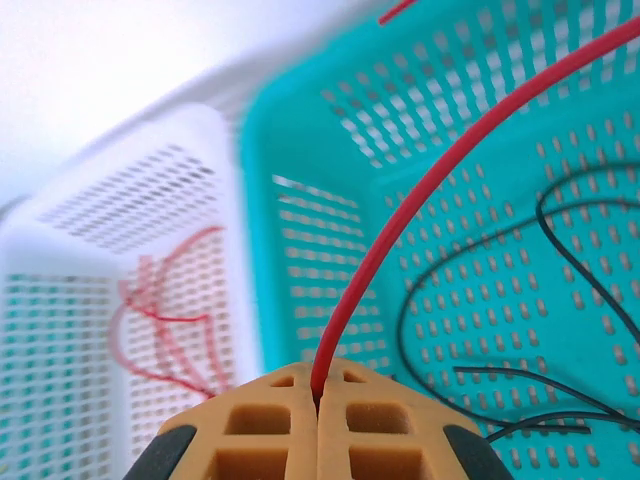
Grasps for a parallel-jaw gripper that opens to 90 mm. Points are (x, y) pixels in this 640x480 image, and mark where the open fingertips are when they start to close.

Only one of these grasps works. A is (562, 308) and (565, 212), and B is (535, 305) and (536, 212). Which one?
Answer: A

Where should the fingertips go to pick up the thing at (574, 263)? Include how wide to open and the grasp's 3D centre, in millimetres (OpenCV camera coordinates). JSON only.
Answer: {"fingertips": [[545, 274], [586, 245]], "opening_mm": 26, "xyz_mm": [136, 12, 214]}

